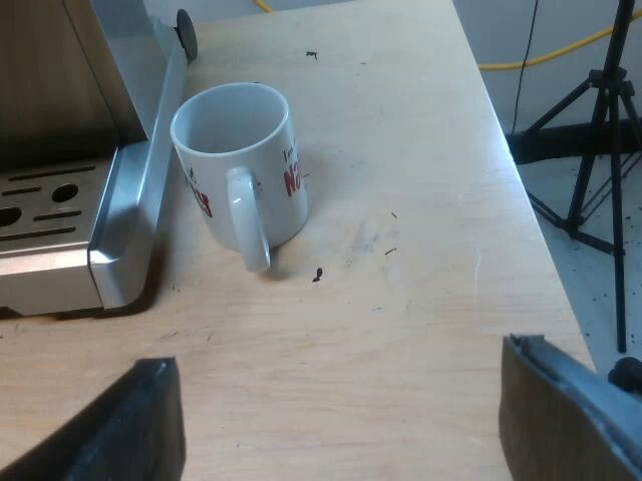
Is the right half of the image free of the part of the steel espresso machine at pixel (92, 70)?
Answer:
Yes
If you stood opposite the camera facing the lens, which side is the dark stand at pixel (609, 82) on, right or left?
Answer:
Left
